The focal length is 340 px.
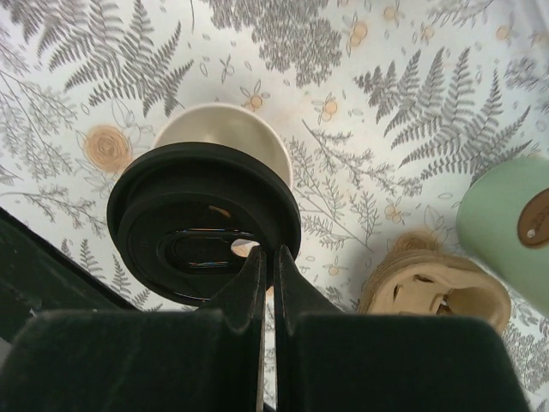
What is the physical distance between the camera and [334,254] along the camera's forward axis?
0.32 metres

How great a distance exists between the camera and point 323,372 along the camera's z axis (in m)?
0.03

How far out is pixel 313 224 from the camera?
1.010 ft

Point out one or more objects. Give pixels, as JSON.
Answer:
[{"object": "cup", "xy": [221, 124]}]

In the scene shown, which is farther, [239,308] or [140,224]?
[140,224]

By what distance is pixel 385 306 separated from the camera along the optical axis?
26.2cm

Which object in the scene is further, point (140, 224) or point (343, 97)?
point (343, 97)

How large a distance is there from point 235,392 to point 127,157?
0.912ft

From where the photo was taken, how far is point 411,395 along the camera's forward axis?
0.03 m

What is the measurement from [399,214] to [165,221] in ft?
0.74

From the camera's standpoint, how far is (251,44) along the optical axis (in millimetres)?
260

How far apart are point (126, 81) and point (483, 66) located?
285 millimetres

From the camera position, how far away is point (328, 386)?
29 millimetres

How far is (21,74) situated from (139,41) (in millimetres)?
103

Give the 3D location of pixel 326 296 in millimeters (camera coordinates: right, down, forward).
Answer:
(51, 85, 332)

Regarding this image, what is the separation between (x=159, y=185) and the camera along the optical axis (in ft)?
0.44

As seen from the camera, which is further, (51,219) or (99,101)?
(51,219)

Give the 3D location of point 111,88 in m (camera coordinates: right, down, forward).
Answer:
(-0.134, -0.099, 0.273)
